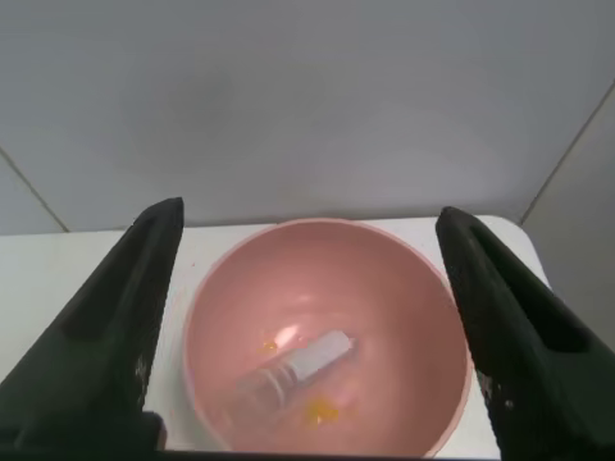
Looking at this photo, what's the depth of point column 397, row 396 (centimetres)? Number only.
24.6
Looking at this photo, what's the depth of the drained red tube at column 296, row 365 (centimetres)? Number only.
23.0
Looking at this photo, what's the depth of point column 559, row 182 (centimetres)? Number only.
33.2
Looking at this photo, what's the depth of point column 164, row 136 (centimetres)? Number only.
26.9
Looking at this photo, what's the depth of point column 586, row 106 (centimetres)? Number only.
27.5
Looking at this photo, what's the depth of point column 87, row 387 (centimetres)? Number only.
6.5
